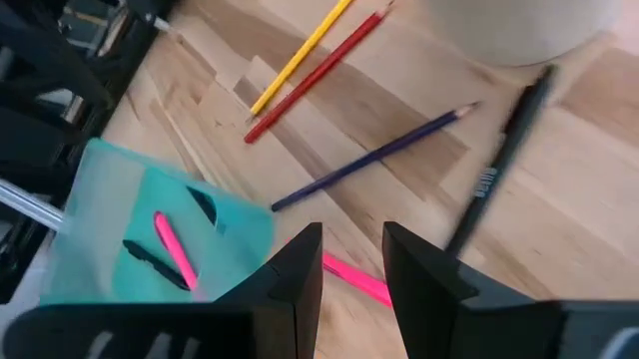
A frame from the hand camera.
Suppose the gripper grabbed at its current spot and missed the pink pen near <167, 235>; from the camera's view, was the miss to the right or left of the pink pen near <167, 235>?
right
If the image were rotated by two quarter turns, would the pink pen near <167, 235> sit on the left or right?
right
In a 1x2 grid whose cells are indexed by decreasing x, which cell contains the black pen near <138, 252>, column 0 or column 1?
column 1
